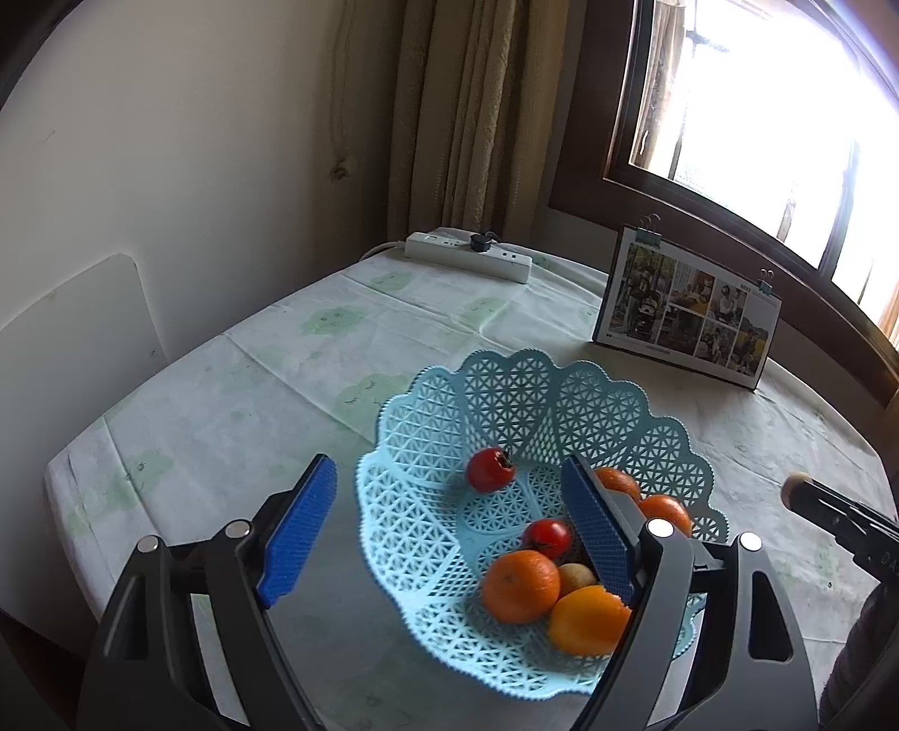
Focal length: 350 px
Operator: Cutting a taut straight cable from the camera to each object, which object, the tomato located at (491, 470) or the white power strip, gets the shorter cable?
Robot: The tomato.
Operator: Between the clipped photo board located at (675, 308) and the image centre, which has the smaller pixel x-coordinate, the centre or the object?
Robot: The centre.
Operator: Plotting raw top-origin pixel (x, y) centers on a standard y-up chart, which point sits nearer the chart's top, the white power strip or the tomato located at (491, 470)?
Robot: The tomato.
